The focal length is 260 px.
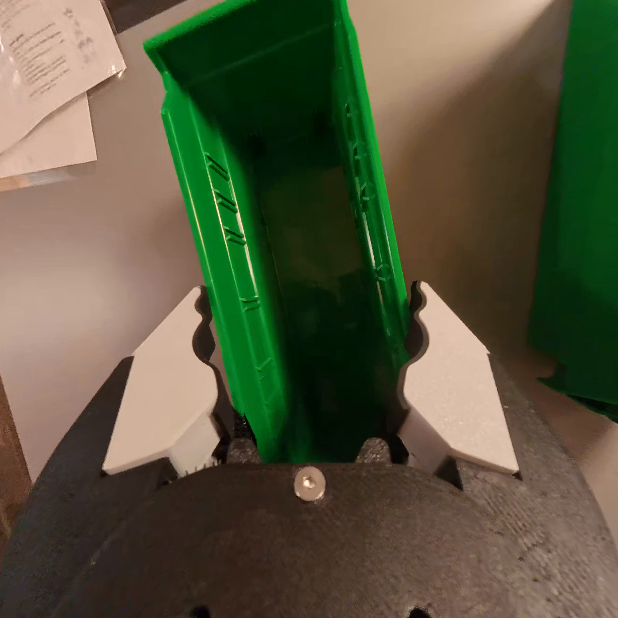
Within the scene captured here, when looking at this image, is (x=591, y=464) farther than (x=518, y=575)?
Yes

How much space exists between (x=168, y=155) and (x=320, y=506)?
11.84 inches

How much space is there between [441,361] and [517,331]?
177 mm

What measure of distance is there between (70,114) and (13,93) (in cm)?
7.0

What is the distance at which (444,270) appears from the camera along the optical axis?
0.699ft

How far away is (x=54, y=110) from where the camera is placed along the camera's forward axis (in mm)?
259

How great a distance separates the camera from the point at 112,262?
0.267 metres

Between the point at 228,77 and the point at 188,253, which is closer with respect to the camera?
the point at 228,77

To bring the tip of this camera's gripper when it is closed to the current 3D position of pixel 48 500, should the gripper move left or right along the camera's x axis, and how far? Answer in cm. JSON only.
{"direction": "left", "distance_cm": 5.2}

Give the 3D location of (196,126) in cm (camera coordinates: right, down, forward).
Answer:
(-6.9, -11.1, 15.8)

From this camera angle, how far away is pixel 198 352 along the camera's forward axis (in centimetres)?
9.0

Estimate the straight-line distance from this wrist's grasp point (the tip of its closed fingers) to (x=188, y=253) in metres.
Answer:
0.158

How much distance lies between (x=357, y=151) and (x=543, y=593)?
0.165 m

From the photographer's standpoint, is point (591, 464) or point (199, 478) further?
point (591, 464)

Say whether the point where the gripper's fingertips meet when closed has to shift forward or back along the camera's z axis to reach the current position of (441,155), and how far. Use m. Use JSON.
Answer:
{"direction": "forward", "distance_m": 0.053}

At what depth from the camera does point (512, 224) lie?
20.1cm

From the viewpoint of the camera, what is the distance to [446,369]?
0.260ft

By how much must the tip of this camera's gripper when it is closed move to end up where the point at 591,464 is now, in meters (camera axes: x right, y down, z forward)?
(0.226, 0.141, 0.055)

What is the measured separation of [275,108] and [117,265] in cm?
21.5

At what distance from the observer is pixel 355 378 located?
22.7cm

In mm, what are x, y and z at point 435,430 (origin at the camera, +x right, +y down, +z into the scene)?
(31, 30, 63)

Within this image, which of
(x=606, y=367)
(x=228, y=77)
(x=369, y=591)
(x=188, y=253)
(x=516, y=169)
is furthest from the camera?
(x=188, y=253)

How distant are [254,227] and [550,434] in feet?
0.659

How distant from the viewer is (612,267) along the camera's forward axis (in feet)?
0.437

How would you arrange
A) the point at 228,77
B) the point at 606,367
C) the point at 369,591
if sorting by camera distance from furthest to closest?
the point at 228,77
the point at 606,367
the point at 369,591

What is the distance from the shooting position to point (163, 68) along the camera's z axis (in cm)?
14.1

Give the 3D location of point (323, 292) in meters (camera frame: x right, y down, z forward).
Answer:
(0.013, -0.014, 0.225)
